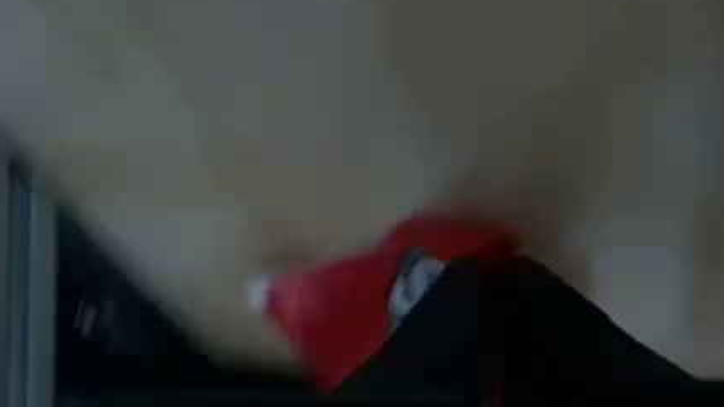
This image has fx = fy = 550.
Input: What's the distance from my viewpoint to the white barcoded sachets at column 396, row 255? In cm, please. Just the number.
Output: not in this picture
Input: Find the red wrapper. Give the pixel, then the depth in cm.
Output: column 365, row 298, 12.1 cm
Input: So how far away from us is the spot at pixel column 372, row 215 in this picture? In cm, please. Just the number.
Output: 10.8
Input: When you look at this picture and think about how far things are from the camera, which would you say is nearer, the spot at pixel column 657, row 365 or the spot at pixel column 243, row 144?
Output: spot at pixel column 657, row 365
